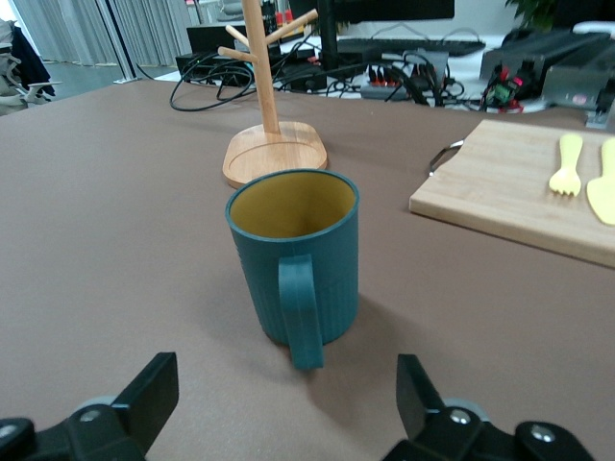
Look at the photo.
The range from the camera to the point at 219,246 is 36.3 centimetres.
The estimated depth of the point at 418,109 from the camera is 62.2 centimetres.
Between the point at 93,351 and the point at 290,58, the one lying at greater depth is the point at 290,58.
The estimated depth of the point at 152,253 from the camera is 36.5 centimetres.
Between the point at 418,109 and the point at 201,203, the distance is 40.0 centimetres.
